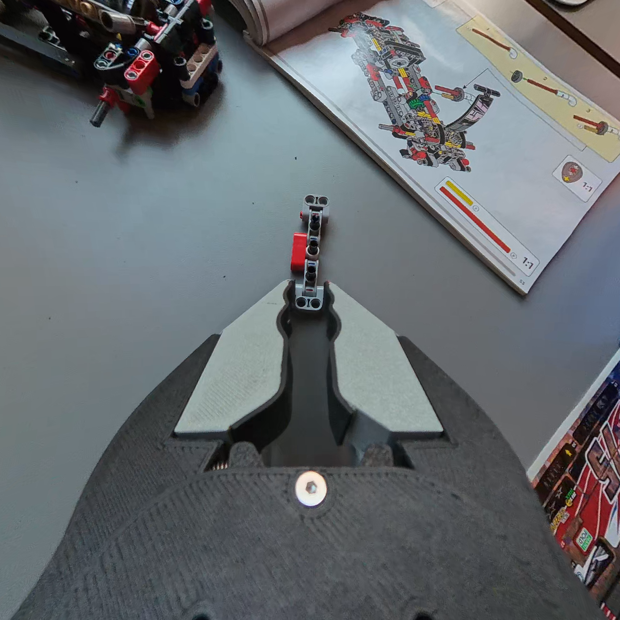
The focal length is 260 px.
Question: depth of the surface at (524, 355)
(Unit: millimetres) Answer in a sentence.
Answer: The surface at (524, 355) has a depth from the camera of 163 millimetres.

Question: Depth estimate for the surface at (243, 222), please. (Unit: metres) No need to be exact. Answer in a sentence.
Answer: Along the camera's viewing axis, the surface at (243, 222) is 0.16 metres out.

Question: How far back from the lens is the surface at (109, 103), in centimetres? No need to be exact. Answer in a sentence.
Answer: The camera sees the surface at (109, 103) at a depth of 15 centimetres.

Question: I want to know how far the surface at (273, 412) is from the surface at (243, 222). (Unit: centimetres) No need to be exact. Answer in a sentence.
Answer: Measured in 3D, the distance from the surface at (273, 412) to the surface at (243, 222) is 12 centimetres.

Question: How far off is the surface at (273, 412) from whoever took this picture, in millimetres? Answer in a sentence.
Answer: The surface at (273, 412) appears at a camera distance of 70 millimetres.

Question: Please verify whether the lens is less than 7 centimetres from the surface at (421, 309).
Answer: No

